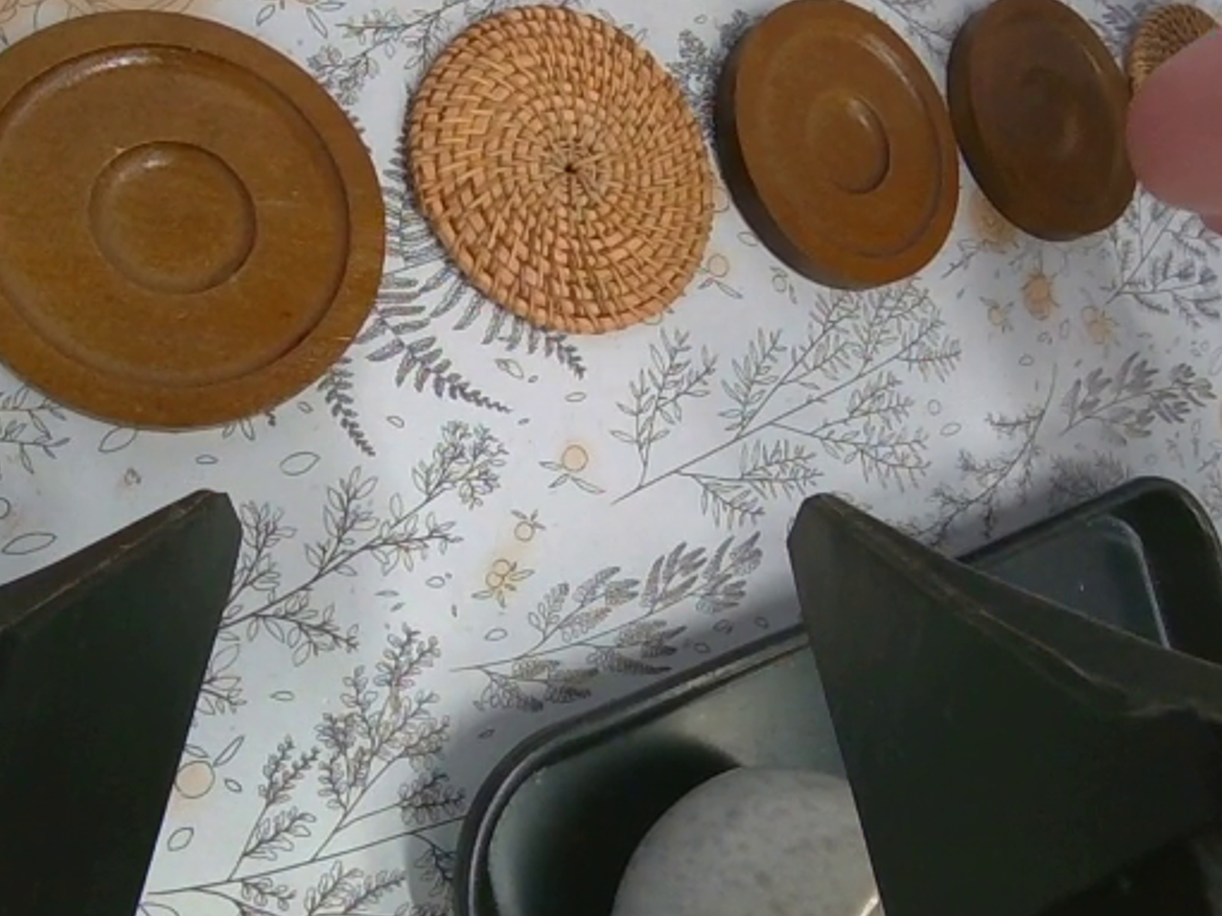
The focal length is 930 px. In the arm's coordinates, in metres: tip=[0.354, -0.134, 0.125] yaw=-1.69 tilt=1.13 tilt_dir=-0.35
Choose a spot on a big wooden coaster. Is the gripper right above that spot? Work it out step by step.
Big wooden coaster: pixel (159, 214)
Going straight down, the gripper lands at: (334, 541)
Gap right in the image ≈ -0.050 m
Gap up in the image ≈ 0.082 m
Image right, in the arm's axes = (cos(yaw), sin(yaw)) = (cos(-1.69), sin(-1.69)) = (-0.119, -0.993)
Image up, in the arm's axes = (-sin(yaw), cos(yaw)) = (0.993, -0.119)
Move = gap right × image right + gap up × image up = -0.050 × (-0.119, -0.993) + 0.082 × (0.993, -0.119) = (0.087, 0.040) m
Target = tip + move = (0.354, -0.134) + (0.087, 0.040) = (0.441, -0.094) m
Length of the move = √(0.087² + 0.040²) = 0.096 m
Lined up (within 0.02 m)? 0.096 ≥ 0.02, so no
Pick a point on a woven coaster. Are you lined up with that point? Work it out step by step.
Woven coaster: pixel (563, 180)
Going straight down, the gripper lands at: (334, 541)
Gap right in the image ≈ 0.065 m
Gap up in the image ≈ 0.113 m
Image right, in the arm's axes = (cos(yaw), sin(yaw)) = (cos(-1.69), sin(-1.69)) = (-0.119, -0.993)
Image up, in the arm's axes = (-sin(yaw), cos(yaw)) = (0.993, -0.119)
Move = gap right × image right + gap up × image up = 0.065 × (-0.119, -0.993) + 0.113 × (0.993, -0.119) = (0.104, -0.078) m
Target = tip + move = (0.354, -0.134) + (0.104, -0.078) = (0.458, -0.212) m
Length of the move = √(0.104² + (-0.078)²) = 0.130 m
Lined up (within 0.02 m)? 0.130 ≥ 0.02, so no
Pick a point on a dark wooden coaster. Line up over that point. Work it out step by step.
Dark wooden coaster: pixel (1036, 82)
Going straight down, the gripper lands at: (334, 541)
Gap right in the image ≈ 0.292 m
Gap up in the image ≈ 0.199 m
Image right, in the arm's axes = (cos(yaw), sin(yaw)) = (cos(-1.69), sin(-1.69)) = (-0.119, -0.993)
Image up, in the arm's axes = (-sin(yaw), cos(yaw)) = (0.993, -0.119)
Move = gap right × image right + gap up × image up = 0.292 × (-0.119, -0.993) + 0.199 × (0.993, -0.119) = (0.163, -0.314) m
Target = tip + move = (0.354, -0.134) + (0.163, -0.314) = (0.517, -0.448) m
Length of the move = √(0.163² + (-0.314)²) = 0.354 m
Lined up before moving (within 0.02 m)? 0.354 ≥ 0.02, so no
